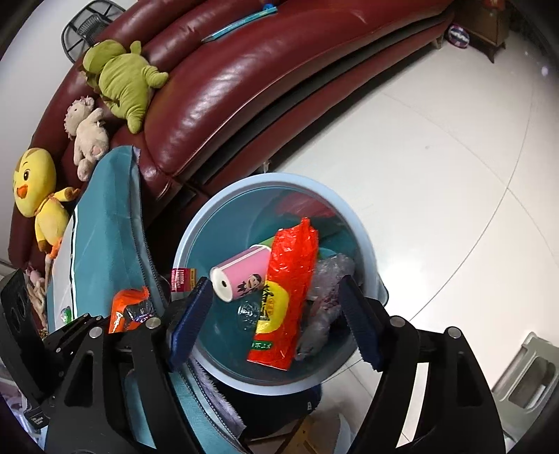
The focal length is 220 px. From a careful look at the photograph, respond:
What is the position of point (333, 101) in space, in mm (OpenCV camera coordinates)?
(184, -399, 592)

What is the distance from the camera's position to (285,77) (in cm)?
43.9

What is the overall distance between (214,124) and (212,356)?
1.500ft

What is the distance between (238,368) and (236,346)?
47mm

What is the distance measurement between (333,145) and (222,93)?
44.4 centimetres

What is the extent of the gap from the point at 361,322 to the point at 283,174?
174 millimetres

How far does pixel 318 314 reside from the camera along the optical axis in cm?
24.7

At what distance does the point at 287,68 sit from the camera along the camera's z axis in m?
0.424

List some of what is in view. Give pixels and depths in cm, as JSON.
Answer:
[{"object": "bin", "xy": [196, 223], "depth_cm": 25.5}, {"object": "pink roll", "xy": [241, 275], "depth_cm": 27.6}]

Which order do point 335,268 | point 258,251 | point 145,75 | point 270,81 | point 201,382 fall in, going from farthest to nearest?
point 145,75, point 270,81, point 258,251, point 335,268, point 201,382

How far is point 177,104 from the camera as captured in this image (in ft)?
1.469

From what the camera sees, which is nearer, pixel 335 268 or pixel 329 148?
pixel 335 268

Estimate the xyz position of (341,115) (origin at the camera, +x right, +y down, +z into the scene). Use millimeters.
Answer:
(258, -438, 745)

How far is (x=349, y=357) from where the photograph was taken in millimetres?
144

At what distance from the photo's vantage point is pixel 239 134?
0.525 meters

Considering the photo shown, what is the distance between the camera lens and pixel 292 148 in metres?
0.783

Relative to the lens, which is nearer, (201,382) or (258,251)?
(201,382)

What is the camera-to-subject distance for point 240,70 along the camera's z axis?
41.0cm
